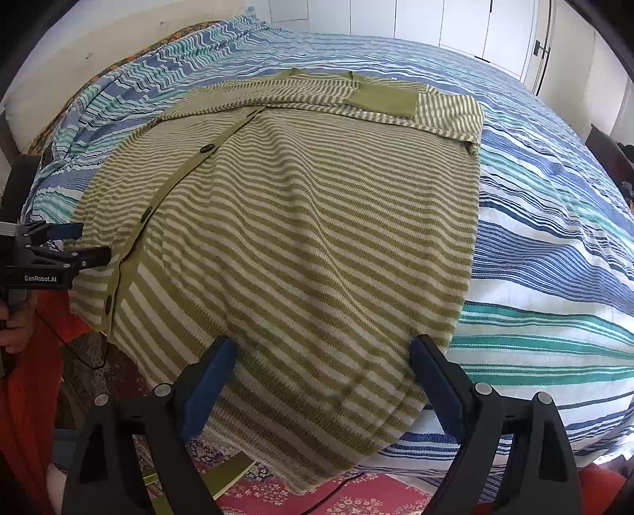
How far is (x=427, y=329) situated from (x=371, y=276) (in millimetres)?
36

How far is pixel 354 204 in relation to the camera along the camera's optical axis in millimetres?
141

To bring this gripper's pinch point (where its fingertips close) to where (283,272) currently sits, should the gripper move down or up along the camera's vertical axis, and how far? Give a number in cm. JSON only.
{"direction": "up", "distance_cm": 3.7}

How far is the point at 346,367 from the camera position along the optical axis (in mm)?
94

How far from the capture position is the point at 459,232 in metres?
0.128

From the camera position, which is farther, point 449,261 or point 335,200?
point 335,200

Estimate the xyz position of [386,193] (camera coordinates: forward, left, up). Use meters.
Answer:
(0.147, -0.042, 0.050)

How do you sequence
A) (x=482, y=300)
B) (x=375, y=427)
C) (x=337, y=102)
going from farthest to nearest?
1. (x=337, y=102)
2. (x=482, y=300)
3. (x=375, y=427)

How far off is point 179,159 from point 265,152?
0.323ft

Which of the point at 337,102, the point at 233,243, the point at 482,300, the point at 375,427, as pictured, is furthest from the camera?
the point at 337,102

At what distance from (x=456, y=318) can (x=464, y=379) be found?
0.040 m

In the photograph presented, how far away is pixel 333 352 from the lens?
98 mm

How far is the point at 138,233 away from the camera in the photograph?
0.146 metres

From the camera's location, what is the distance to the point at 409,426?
0.279 feet

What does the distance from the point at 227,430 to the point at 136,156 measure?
0.322m

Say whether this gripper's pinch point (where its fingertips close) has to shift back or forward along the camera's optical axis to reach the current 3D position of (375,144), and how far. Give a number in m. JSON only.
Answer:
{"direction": "forward", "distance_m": 0.054}

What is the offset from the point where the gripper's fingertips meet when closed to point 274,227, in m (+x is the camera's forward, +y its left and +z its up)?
(0.003, 0.027, 0.061)

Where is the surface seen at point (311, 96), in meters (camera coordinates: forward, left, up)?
(0.250, 0.011, 0.223)

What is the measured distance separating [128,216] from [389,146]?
234 mm

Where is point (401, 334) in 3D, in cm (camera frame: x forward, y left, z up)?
(9.9, -3.5, -2.7)

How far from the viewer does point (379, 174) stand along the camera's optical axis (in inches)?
6.27

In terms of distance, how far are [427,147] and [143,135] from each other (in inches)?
16.12

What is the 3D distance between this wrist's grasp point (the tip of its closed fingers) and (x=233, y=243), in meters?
0.072

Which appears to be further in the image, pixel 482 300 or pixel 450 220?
pixel 450 220

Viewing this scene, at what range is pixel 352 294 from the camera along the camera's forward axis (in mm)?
110

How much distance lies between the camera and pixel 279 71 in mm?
394

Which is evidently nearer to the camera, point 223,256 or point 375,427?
point 375,427
